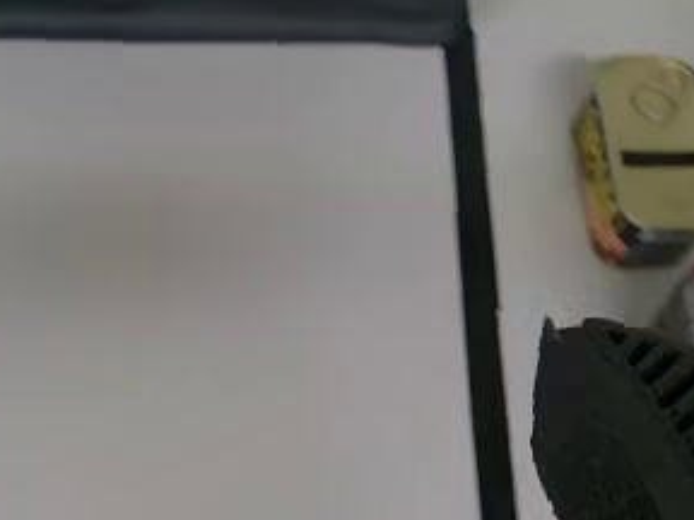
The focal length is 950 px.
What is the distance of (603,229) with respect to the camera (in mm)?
485

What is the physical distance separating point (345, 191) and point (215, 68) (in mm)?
106

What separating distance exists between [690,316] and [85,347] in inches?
11.01

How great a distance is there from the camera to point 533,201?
511 mm

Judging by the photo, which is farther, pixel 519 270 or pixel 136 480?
pixel 519 270

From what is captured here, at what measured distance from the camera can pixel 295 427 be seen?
1.464 ft

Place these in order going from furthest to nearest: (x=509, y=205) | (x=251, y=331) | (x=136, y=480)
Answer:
(x=509, y=205) → (x=251, y=331) → (x=136, y=480)

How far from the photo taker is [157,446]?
437mm

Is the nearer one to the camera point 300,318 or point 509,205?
point 300,318

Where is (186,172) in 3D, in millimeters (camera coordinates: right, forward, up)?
(-86, 501, 47)

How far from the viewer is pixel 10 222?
48.1 cm

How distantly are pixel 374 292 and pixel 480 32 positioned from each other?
17.8cm

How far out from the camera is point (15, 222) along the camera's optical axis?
1.577 ft

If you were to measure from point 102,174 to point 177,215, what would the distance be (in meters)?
0.048

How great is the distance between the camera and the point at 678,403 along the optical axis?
0.097m

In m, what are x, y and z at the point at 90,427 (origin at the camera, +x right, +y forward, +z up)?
(-0.121, 0.437, -0.079)

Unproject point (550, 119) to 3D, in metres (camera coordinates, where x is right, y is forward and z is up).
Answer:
(0.111, 0.534, 0.078)

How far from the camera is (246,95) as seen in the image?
52.6 centimetres

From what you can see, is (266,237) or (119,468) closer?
(119,468)

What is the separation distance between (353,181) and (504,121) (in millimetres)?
94

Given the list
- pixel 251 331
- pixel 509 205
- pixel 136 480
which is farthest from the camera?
pixel 509 205

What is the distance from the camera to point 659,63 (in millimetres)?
505

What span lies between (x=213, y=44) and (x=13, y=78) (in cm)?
11.4
